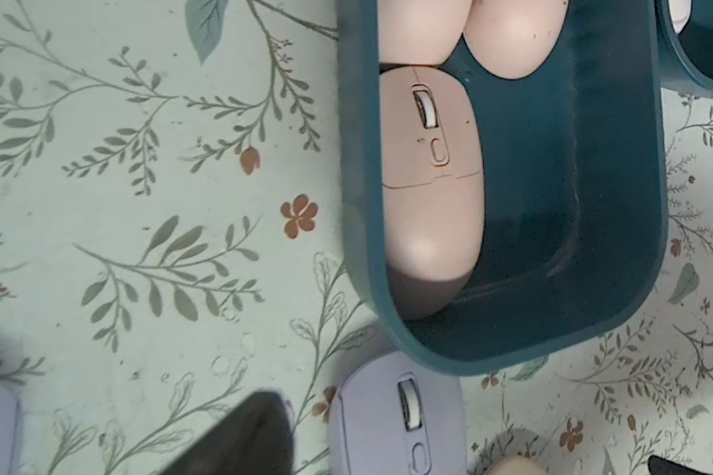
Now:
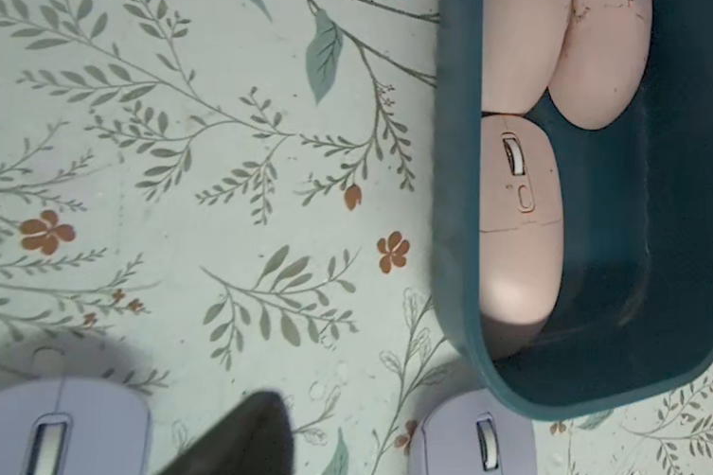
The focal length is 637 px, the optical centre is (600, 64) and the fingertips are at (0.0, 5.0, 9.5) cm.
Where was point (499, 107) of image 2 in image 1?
[408, 58]
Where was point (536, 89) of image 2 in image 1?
[449, 38]
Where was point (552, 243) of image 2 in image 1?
[472, 196]
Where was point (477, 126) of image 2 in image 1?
[375, 79]
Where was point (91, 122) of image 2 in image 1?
out of view
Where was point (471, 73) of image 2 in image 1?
[367, 23]
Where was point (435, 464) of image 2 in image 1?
[353, 428]
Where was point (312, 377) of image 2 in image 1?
[214, 351]
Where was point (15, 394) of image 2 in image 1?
out of view
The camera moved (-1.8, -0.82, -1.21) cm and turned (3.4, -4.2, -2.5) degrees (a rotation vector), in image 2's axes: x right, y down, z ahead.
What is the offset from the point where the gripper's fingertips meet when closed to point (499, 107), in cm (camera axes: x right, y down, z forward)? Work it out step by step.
Same point in image 1: (408, 58)
Lens distortion: small
With the camera's turn undone = (408, 58) rotated by (-3.4, 4.2, 2.5) degrees = (457, 88)
Disparity in x = 457 − 499 = -42 px
Pixels from centre = 457 − 600 = -143 px
Depth = (focal length × move right − pixels from centre × move ahead) / disparity = (637 × (-1.8) − (-143) × (-1.21)) / (-42) = (-1146.6 − 173.03) / (-42) = -1319.63 / (-42) = 31.4 cm
Right of the camera = (x − centre x) × depth / focal length = (499 − 600) × 31.4 / 637 = -5.0 cm
Down from the camera = (y − centre y) × depth / focal length = (107 − 64) × 31.4 / 637 = 2.1 cm
From the fingertips = (right, down, depth) − fingertips = (-5.0, 2.1, 31.4) − (0.0, 5.0, 9.5) = (-5.0, -2.9, 21.9) cm
Would the fingertips close on that exact spot? no
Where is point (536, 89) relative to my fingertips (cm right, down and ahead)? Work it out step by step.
Same point in image 1: (449, 38)
Lens distortion: small
With the camera's turn undone = (449, 38) rotated by (-3.4, 4.2, 2.5) degrees = (498, 70)
Disparity in x = 498 − 536 = -38 px
Pixels from centre = 498 − 600 = -102 px
Depth = (focal length × move right − pixels from centre × move ahead) / disparity = (637 × (-1.8) − (-102) × (-1.21)) / (-38) = (-1146.6 − 123.42) / (-38) = -1270.02 / (-38) = 33.4 cm
Right of the camera = (x − centre x) × depth / focal length = (536 − 600) × 33.4 / 637 = -3.4 cm
Down from the camera = (y − centre y) × depth / focal length = (89 − 64) × 33.4 / 637 = 1.3 cm
From the fingertips = (right, down, depth) − fingertips = (-3.4, 1.3, 33.4) − (0.0, 5.0, 9.5) = (-3.4, -3.7, 23.9) cm
Would the fingertips close on that exact spot? no
